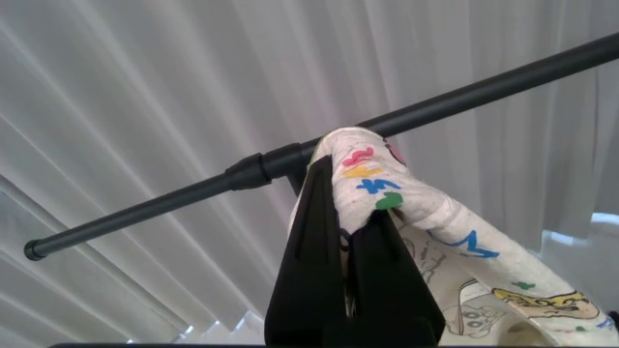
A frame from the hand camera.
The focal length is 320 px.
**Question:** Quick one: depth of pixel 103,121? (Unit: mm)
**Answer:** 884 mm

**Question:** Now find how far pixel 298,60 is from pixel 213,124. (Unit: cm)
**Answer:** 31.4 cm

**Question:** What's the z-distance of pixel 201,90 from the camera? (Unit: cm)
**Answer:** 86.2 cm

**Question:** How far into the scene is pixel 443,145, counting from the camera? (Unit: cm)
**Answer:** 103.3 cm

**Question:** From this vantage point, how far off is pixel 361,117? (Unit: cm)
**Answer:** 94.6 cm

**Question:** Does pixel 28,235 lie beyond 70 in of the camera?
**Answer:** no

